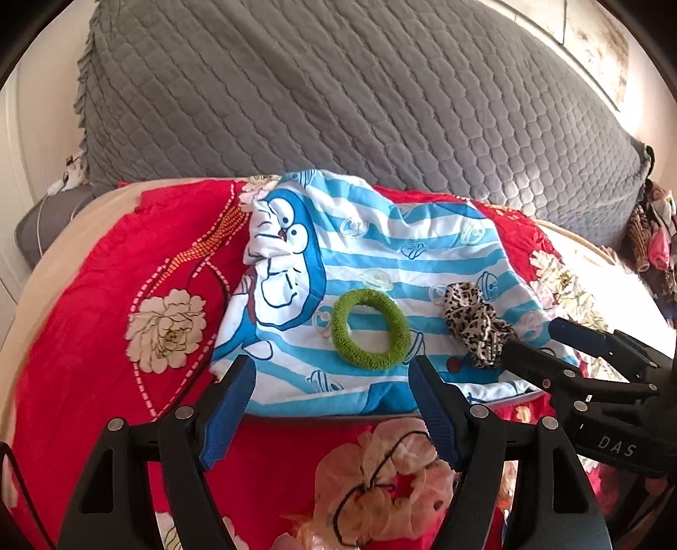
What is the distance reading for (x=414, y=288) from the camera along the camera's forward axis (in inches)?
11.41

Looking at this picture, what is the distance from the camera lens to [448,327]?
254 millimetres

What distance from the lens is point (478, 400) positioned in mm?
171

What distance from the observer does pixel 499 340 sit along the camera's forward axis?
0.667ft

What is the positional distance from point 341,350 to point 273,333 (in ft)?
0.205

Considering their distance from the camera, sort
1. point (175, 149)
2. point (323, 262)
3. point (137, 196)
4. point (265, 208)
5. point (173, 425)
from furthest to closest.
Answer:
point (175, 149), point (137, 196), point (323, 262), point (265, 208), point (173, 425)

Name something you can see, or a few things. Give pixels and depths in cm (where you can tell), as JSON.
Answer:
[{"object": "striped cartoon cloth", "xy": [372, 250], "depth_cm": 31.8}, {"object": "red flowered bedspread", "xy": [106, 296]}]

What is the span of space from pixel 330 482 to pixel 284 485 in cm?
5.0

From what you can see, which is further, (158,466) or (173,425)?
(158,466)

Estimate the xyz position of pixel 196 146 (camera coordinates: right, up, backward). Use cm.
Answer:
(-28.2, 29.5, -42.3)

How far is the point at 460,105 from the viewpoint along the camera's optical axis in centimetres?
41.1

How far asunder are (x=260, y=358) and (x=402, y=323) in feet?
0.415

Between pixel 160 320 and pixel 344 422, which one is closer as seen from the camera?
pixel 344 422

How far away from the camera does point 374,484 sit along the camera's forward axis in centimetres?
12.5

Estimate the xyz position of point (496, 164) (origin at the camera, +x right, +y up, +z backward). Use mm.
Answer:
(398, 309, -498)

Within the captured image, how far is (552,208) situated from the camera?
22.35 inches

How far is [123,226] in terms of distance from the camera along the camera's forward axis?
282 millimetres

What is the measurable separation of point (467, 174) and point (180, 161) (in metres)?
0.644
